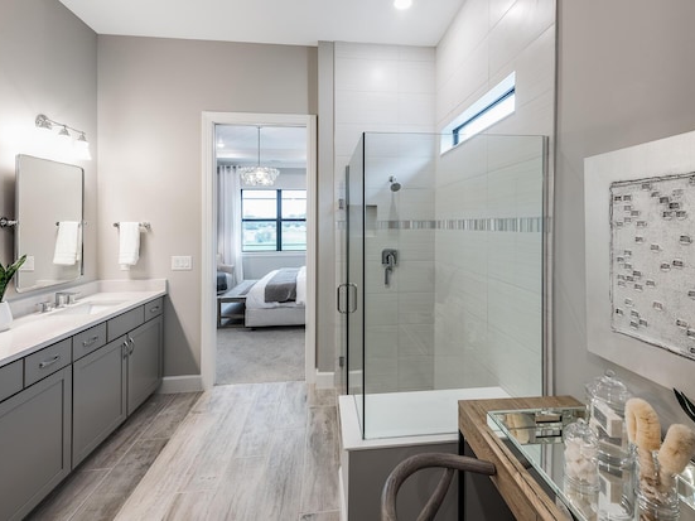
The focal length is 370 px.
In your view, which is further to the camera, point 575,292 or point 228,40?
point 228,40

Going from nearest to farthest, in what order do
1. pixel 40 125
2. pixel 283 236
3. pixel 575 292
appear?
1. pixel 575 292
2. pixel 40 125
3. pixel 283 236

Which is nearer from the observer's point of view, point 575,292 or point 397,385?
point 575,292

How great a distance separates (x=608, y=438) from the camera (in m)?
1.03

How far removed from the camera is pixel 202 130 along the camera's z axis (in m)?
3.29

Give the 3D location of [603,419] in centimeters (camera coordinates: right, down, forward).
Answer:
(75, 46, 107)

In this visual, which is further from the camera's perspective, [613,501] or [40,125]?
[40,125]

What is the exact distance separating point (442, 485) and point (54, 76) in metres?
3.47

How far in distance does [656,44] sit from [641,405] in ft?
3.39

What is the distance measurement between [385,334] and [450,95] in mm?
1946

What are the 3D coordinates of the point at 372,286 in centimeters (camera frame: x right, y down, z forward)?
(15, 15, 215)

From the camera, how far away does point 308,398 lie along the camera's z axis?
3189 millimetres

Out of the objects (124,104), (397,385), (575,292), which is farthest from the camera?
(124,104)

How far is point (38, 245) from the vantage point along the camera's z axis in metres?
2.56

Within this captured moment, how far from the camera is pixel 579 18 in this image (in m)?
1.42

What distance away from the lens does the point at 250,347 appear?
183 inches

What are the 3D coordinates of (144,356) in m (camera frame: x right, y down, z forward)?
(-1.58, 0.75, 2.95)

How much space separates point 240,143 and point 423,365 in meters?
5.15

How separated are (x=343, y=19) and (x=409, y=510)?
3.20 m

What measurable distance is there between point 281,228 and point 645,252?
7176 mm

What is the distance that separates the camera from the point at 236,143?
6.17 metres

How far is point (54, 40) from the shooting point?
2.71 m

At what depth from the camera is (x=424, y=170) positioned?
2278 mm
